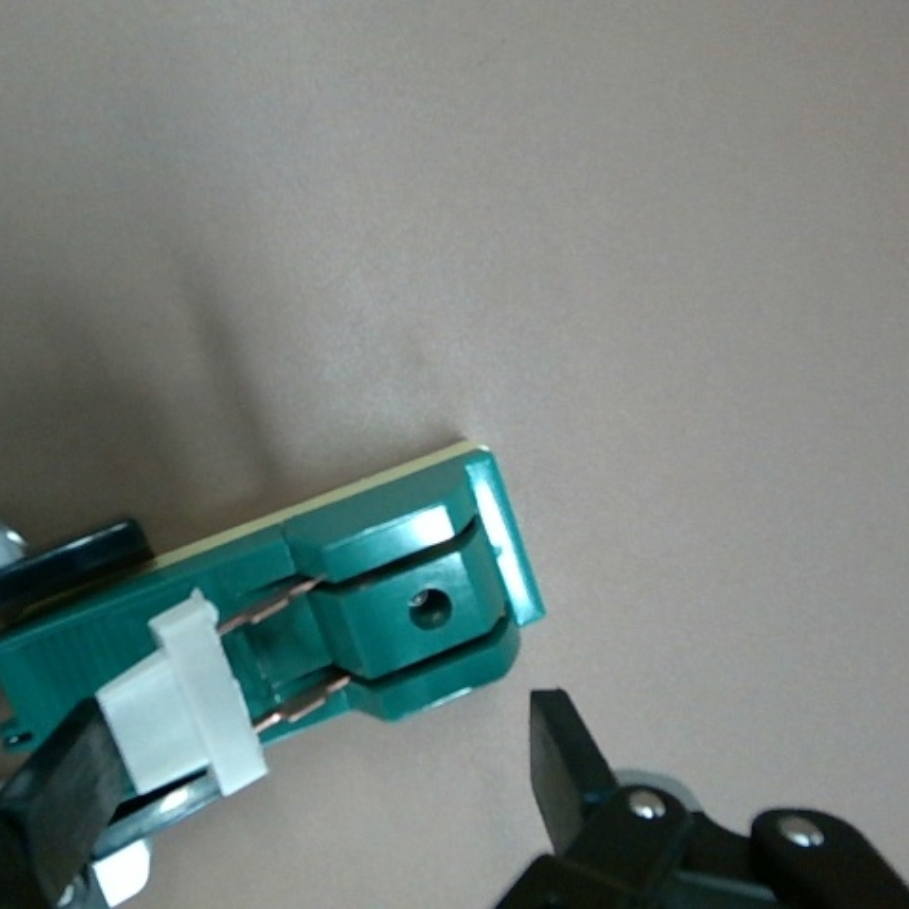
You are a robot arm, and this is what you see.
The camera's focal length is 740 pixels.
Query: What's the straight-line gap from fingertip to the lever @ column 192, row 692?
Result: About 37 mm.
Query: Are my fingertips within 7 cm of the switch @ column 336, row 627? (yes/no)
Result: yes
